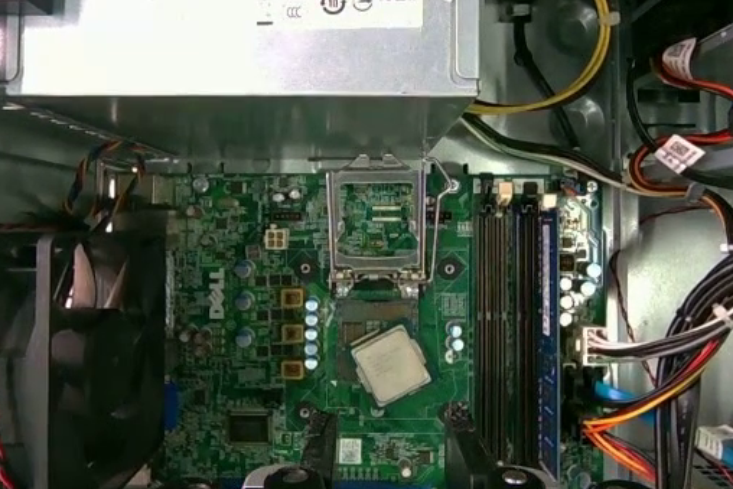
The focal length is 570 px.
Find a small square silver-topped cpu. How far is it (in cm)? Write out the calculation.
Location: (391, 359)
Opposite edges: (361, 381), (420, 351)
Size in pixels = sqrt((420 - 361)^2 + (381 - 351)^2) = 66 px
True size ≈ 3.4 cm
Depth = focal length * true size / size in pixels = 570 * 3.4 / 66 = 29.4 cm
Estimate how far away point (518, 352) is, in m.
0.291
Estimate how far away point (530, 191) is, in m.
0.282
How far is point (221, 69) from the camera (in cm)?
16.0
